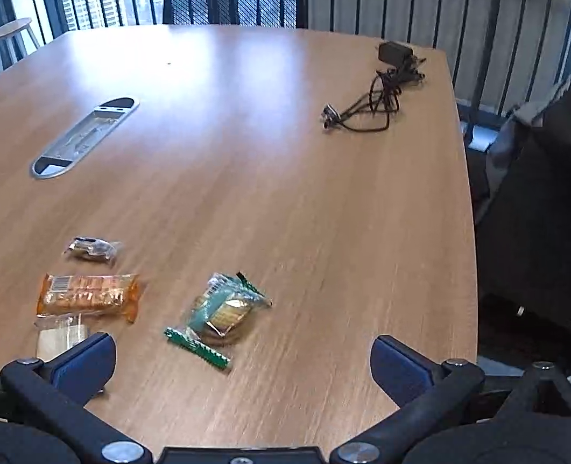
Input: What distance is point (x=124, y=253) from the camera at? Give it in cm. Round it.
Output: about 42 cm
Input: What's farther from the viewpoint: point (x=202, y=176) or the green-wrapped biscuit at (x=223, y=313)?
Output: point (x=202, y=176)
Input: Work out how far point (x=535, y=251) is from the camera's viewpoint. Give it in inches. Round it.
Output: about 22 in
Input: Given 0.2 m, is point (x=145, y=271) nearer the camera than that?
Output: no
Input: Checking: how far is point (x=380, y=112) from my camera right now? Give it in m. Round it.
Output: about 0.64 m
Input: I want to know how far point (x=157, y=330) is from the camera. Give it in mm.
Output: about 349 mm
